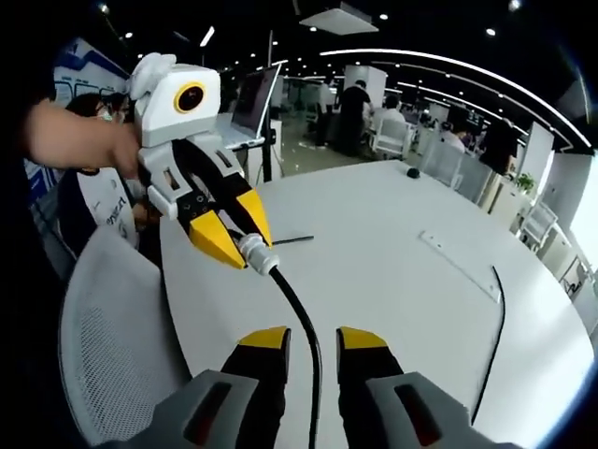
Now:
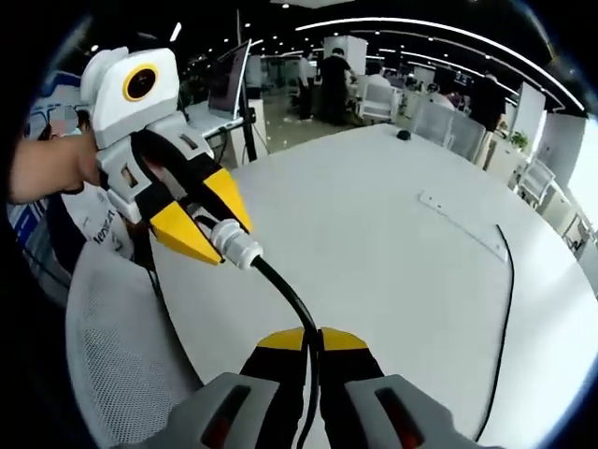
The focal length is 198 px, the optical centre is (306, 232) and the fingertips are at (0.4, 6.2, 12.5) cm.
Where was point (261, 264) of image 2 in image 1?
[276, 273]
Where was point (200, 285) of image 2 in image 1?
[202, 282]
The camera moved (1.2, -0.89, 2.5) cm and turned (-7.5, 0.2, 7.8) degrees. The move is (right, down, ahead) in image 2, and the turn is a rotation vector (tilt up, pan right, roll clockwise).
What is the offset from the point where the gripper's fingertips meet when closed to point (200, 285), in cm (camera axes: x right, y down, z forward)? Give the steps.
Same point in image 1: (202, 282)
Lens distortion: too large to triangulate
Depth by eye ~ 28.4 cm
Right of the camera ~ -17.5 cm
Down from the camera ~ 8.7 cm
From the fingertips = (right, down, depth) - fingertips = (-17.5, 8.7, 28.4) - (0.4, 6.2, 12.5) = (-17.9, 2.5, 15.9) cm
Would the fingertips close on that exact spot? no
